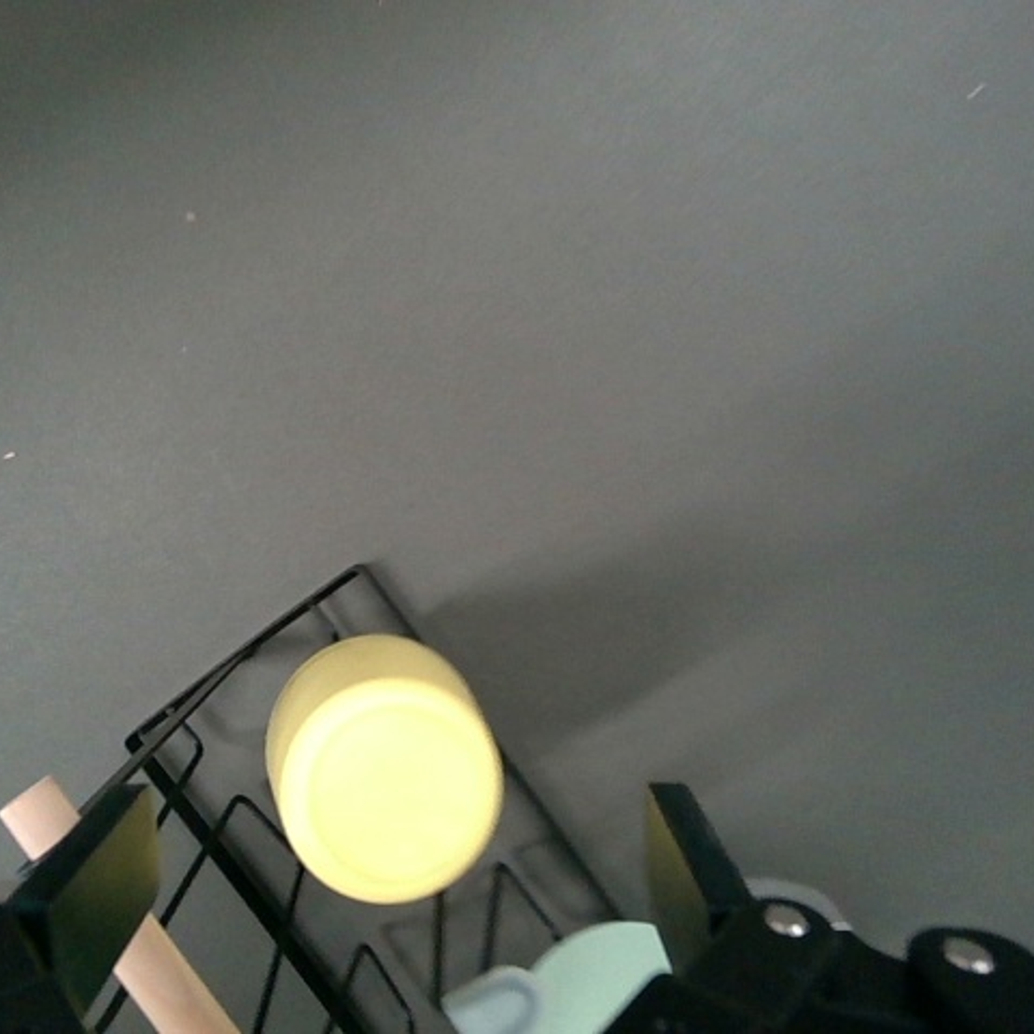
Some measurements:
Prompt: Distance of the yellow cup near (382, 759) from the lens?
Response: 21.2 centimeters

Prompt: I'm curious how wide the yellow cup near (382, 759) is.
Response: 5.7 centimeters

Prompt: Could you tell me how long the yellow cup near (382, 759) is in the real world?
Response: 8.0 centimeters

